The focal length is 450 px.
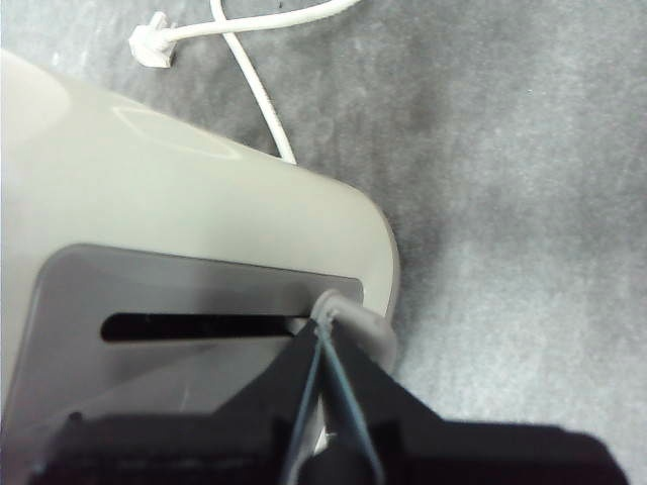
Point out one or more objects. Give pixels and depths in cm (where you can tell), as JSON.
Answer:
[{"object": "button", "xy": [346, 309], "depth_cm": 14.4}, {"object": "white power cable", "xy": [253, 81]}]

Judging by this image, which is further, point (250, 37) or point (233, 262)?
point (250, 37)

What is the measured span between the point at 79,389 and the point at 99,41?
46.0 centimetres

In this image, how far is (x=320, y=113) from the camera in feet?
0.851

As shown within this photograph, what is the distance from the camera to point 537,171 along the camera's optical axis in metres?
0.184

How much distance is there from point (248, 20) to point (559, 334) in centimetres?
26.5

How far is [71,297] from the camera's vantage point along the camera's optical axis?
3.55 inches

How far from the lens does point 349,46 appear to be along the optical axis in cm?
25.2

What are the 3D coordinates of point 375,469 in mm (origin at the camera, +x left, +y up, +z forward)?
(-7, -35, 71)

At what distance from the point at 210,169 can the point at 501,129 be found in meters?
0.130

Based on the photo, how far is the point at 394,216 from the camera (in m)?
0.221

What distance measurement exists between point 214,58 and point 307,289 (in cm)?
25.5

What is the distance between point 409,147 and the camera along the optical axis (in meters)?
0.221

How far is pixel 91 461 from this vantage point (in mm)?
52

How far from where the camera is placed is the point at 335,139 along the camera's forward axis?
0.250 metres

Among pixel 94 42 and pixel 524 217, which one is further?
pixel 94 42

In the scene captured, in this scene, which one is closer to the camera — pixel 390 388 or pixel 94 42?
pixel 390 388

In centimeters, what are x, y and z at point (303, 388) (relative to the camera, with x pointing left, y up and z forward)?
(0.5, -2.9, 9.0)
